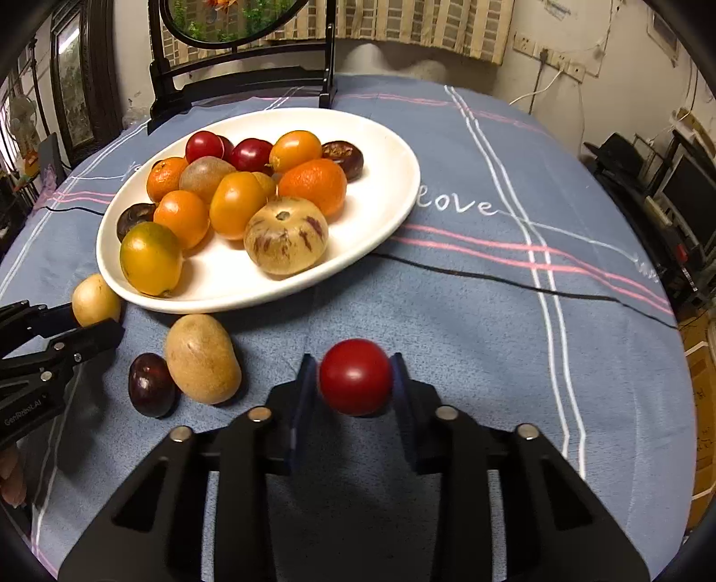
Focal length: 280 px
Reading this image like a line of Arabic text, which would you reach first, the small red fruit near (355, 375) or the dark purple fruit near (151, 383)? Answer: the small red fruit
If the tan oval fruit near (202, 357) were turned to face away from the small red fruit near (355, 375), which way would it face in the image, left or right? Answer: left
